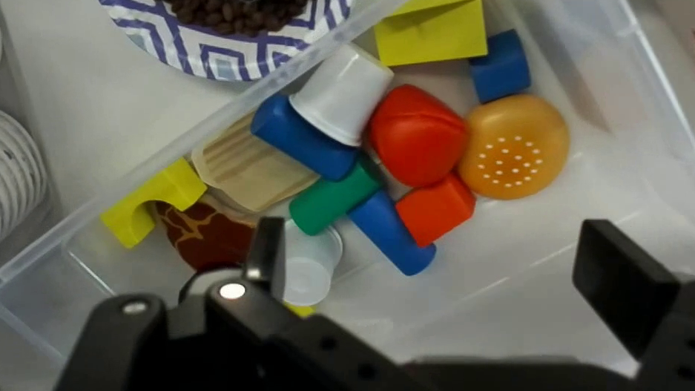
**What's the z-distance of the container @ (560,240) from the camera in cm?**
The camera sees the container @ (560,240) at a depth of 38.9 cm.

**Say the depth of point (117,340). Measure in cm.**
Relative to the camera, point (117,340) sits at a depth of 9.7 cm.

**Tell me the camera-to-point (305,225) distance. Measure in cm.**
The range from the camera to point (305,225) is 35.6 cm.

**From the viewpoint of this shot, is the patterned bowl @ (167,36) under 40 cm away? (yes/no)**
yes

